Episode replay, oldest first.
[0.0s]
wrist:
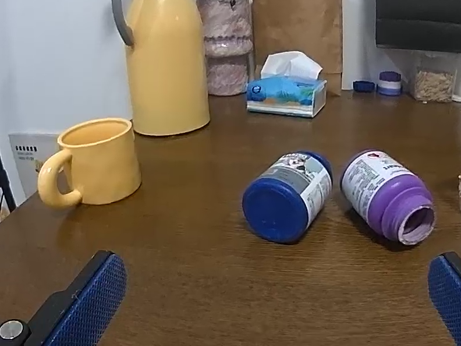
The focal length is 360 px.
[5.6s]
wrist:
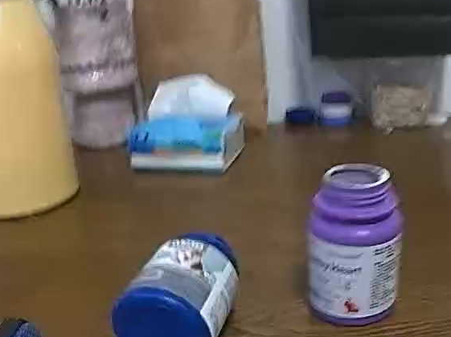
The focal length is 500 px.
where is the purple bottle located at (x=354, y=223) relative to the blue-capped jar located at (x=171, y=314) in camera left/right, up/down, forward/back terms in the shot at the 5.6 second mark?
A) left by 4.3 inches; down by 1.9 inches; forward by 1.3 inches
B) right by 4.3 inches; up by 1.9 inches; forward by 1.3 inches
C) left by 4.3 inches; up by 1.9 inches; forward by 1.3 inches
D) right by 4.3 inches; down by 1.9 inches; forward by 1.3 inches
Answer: B) right by 4.3 inches; up by 1.9 inches; forward by 1.3 inches
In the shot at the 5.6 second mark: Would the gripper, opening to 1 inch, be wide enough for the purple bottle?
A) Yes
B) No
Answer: B) No
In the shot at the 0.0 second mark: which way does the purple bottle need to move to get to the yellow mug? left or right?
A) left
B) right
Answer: A) left
